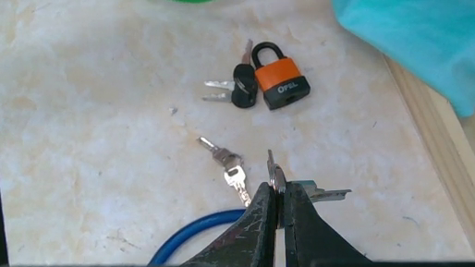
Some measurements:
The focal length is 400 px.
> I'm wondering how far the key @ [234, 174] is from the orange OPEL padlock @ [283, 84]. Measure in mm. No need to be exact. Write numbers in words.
one hundred millimetres
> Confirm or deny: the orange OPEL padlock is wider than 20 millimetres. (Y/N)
Y
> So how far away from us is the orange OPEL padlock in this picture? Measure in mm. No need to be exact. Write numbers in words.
three hundred ninety-five millimetres
